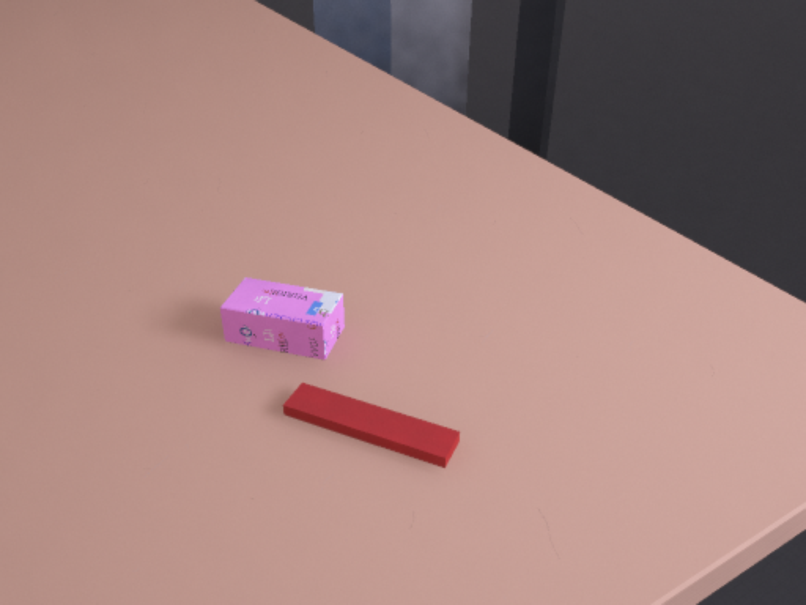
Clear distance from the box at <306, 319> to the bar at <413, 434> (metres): 0.03
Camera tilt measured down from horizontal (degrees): 35
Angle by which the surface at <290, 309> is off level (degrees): 0
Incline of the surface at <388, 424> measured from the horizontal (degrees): 0
